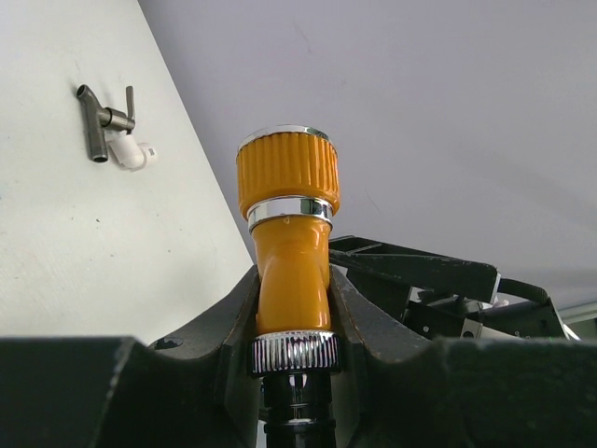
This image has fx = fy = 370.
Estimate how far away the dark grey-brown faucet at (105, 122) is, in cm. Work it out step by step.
Physical size ~ 7.0 cm
Endpoints: (86, 123), (135, 121)
Size in the image = sqrt((135 - 86)**2 + (123 - 121)**2) = 49 px
Distance = focal length * physical size / size in the image = 370 * 7.0 / 49 = 52.9 cm
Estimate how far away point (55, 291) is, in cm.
37.0
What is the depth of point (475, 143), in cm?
74.8
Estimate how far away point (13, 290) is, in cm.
33.2
